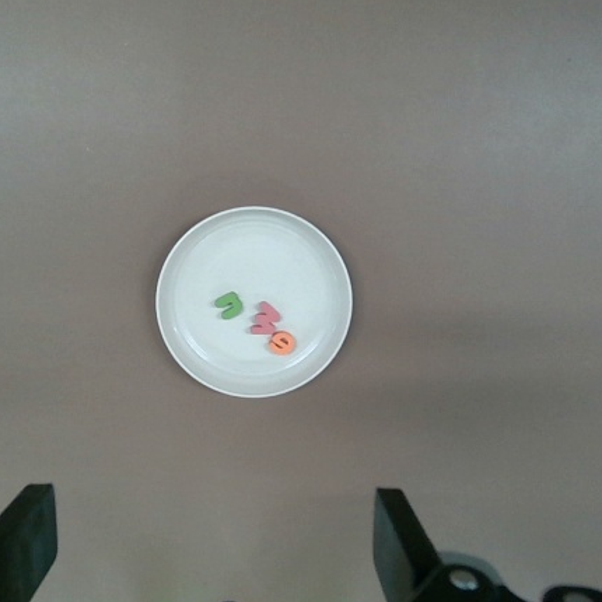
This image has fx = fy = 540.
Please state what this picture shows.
The picture shows a top-down view of a round white plate holding three small colored pieces on a plain brownish-grey surface, with dark gripper fingers at the lower edge.
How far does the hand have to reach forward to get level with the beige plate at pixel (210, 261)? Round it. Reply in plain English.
The axial distance from the jaws to the beige plate at pixel (210, 261) is 40 cm.
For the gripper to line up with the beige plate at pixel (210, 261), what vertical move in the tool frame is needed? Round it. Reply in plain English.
Seen from the wrist camera, the beige plate at pixel (210, 261) sits off the gripper axis vertically, at 6 cm up.
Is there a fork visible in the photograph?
No, there is no fork visible.
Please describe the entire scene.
A round, pale plate rests on a plain brownish-grey surface viewed from above. Small green, pink and orange pieces, which resemble numerals, lie on the plate. Two dark gripper fingers enter the view from the bottom corners, and the rest of the surface is largely empty.
